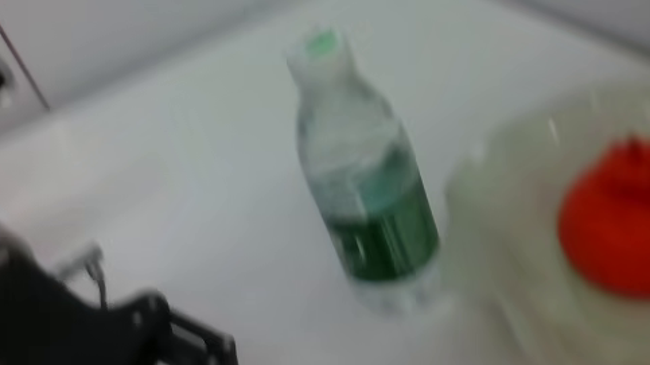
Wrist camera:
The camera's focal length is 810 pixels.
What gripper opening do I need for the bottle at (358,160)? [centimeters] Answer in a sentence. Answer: A grasp on the bottle at (358,160) requires a jaw opening of about 5.8cm.
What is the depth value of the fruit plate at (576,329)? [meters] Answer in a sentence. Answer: The fruit plate at (576,329) appears at a camera distance of 0.427m.
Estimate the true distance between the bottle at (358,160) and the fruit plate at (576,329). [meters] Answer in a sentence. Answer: The vector from the bottle at (358,160) to the fruit plate at (576,329) has a length of 0.144m.
